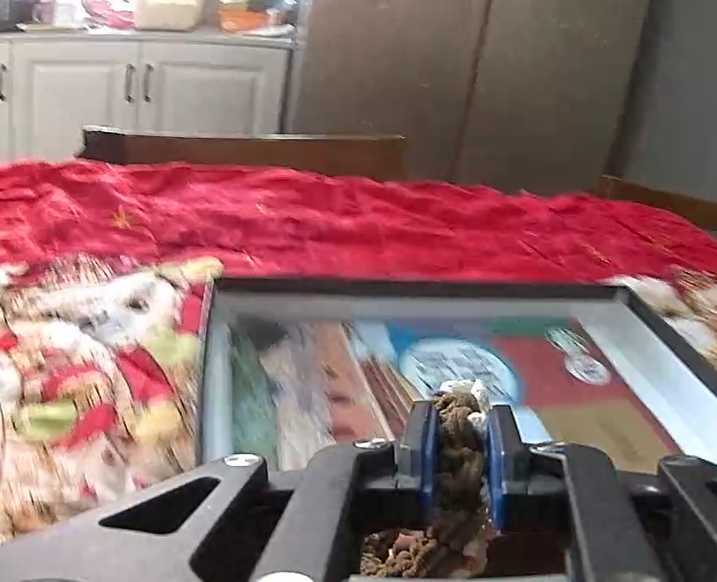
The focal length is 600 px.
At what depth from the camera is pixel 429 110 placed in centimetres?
146.1

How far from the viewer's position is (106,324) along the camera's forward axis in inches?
14.93

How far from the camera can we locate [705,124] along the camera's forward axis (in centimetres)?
128.5

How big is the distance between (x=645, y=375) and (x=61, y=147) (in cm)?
181.5

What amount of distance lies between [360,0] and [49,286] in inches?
45.43

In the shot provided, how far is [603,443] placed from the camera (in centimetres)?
32.6

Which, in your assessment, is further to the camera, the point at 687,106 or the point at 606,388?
the point at 687,106

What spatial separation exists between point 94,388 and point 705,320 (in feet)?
1.66

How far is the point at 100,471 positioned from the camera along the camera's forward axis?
26.5 cm

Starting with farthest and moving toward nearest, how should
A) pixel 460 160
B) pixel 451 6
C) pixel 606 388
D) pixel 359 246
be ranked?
pixel 460 160
pixel 451 6
pixel 359 246
pixel 606 388

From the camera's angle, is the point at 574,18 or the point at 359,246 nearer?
the point at 359,246

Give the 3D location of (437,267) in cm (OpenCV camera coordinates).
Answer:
(6.8, -2.0, 51.6)

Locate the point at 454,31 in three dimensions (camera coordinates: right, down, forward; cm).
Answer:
(22.3, -64.7, 137.4)

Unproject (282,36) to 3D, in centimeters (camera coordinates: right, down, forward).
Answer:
(-25.2, -76.5, 169.2)

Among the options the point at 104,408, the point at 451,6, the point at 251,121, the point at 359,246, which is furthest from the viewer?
the point at 251,121

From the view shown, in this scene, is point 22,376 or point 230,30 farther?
point 230,30

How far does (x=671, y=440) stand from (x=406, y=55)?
4.130 feet

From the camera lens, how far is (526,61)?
1.43 metres

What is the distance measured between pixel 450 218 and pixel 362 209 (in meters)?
0.09

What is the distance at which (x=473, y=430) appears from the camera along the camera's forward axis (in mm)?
138

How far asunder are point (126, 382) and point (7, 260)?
189mm

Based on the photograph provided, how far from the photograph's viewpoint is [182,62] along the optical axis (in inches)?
64.81

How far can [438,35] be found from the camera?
4.503ft
